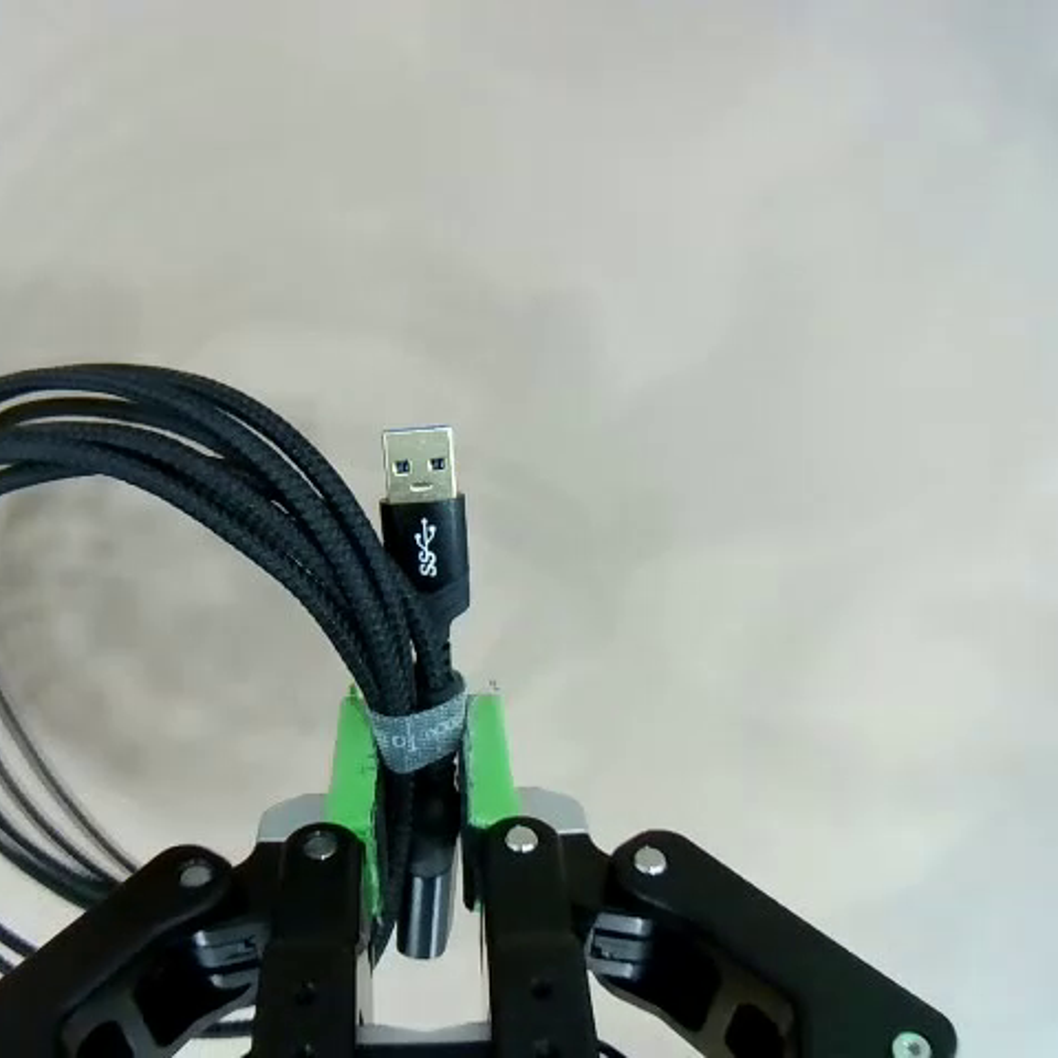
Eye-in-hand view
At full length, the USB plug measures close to 3 cm.
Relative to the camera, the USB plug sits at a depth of 13 cm.
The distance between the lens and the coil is 12 cm.
